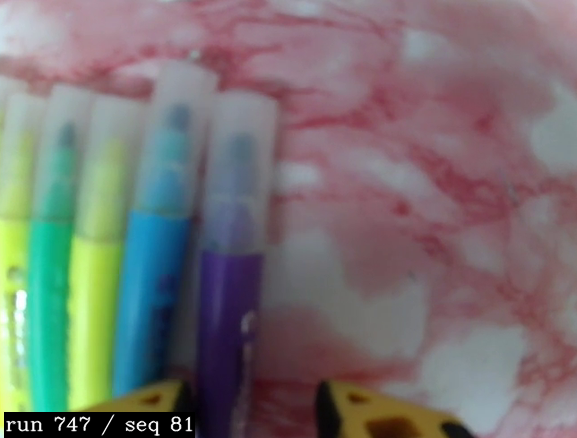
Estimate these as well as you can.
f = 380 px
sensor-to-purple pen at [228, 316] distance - 84 millimeters.
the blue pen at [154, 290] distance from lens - 86 millimeters.
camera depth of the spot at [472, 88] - 90 millimeters.
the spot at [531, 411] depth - 100 millimeters.
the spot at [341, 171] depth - 93 millimeters.
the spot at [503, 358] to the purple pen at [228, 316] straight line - 87 millimeters.
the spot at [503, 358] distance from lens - 98 millimeters.
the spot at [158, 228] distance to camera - 85 millimeters.
